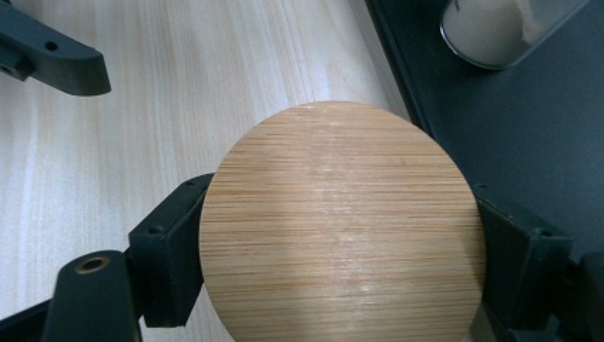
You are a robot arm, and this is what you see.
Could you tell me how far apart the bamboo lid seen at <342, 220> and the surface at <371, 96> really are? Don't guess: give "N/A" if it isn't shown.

185 millimetres.

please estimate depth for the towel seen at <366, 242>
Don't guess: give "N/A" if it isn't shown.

N/A

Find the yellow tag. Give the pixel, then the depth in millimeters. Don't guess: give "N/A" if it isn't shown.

N/A

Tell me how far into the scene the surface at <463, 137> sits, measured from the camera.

216 millimetres.

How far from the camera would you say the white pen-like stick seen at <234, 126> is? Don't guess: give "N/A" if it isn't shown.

N/A

